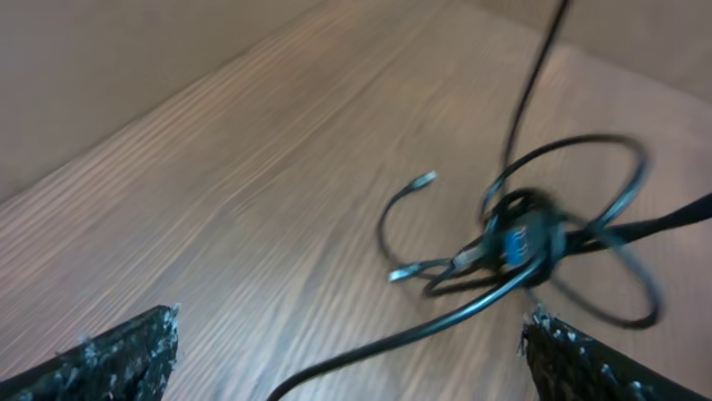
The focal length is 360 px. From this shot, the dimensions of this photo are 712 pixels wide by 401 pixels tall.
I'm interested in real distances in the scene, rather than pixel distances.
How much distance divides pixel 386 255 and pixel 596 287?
0.221 m

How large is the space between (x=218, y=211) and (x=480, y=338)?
26.8 centimetres

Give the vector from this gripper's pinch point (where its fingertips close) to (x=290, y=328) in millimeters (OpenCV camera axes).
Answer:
(-53, 70, 200)

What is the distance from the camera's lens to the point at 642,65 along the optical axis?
646 mm

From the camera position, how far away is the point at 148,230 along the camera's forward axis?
32.5 cm

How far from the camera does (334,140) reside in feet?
1.405

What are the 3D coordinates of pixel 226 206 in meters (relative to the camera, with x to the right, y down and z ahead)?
(-0.127, 0.005, 0.352)

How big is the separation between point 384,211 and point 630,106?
0.494 metres

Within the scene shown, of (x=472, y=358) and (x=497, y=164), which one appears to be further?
(x=497, y=164)

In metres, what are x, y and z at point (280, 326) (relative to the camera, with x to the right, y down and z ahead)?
(-0.062, 0.102, 0.295)

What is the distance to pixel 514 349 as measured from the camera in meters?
0.315

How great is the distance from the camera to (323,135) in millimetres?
431

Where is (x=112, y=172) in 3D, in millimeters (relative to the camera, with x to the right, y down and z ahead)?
(-241, -29, 354)

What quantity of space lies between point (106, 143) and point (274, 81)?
0.678 feet

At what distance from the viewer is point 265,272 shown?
31.9cm

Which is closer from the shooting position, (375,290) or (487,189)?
(375,290)

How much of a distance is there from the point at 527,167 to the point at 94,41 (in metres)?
0.484

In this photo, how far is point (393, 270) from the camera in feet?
1.119

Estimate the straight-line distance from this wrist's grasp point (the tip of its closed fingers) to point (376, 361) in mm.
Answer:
218

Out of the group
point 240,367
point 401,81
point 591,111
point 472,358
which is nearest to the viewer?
point 240,367

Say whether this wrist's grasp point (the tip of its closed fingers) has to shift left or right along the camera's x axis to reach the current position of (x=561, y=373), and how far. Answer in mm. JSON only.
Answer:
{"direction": "right", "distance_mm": 47}

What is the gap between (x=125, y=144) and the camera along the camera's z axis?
0.376m

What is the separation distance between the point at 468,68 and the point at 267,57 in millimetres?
310

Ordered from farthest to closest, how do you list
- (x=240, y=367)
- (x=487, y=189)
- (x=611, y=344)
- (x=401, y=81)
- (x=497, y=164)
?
1. (x=401, y=81)
2. (x=497, y=164)
3. (x=487, y=189)
4. (x=611, y=344)
5. (x=240, y=367)

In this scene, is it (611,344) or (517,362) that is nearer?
(517,362)

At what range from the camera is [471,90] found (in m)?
0.535

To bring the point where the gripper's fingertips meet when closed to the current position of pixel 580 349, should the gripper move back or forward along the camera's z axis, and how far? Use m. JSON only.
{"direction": "back", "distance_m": 0.021}
